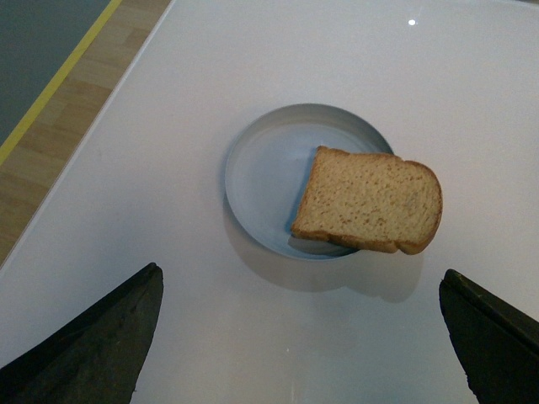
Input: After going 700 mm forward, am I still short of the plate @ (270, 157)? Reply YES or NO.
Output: NO
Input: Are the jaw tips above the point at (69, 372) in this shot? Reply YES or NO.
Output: YES.
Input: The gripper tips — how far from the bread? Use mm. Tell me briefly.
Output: 269 mm, roughly.
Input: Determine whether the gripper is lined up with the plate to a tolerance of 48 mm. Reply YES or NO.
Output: NO
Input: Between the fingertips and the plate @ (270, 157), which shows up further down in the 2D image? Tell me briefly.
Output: The fingertips are further down in the 2D image.
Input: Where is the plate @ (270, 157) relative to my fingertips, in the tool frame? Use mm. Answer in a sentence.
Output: The gripper should go 6 mm to the left, 83 mm down and 304 mm forward.
